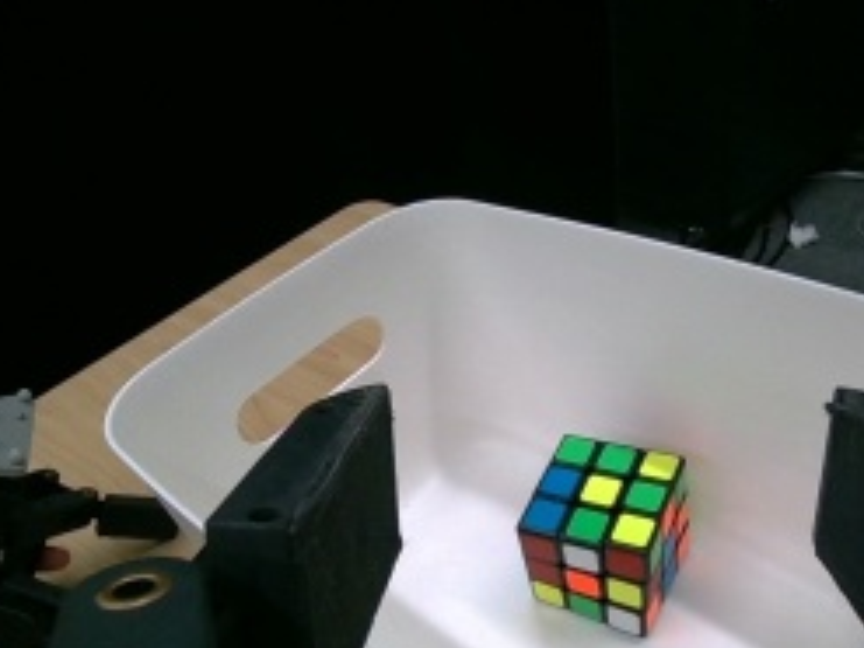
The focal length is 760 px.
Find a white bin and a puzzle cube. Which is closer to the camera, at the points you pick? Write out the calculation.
White bin: pixel (568, 327), depth ≈ 34.9 cm
Puzzle cube: pixel (603, 523), depth ≈ 30.4 cm
Depths: 30.4 < 34.9
Closer to the camera: puzzle cube
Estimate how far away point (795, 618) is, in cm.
32.5
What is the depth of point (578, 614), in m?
0.342
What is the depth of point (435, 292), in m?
0.374
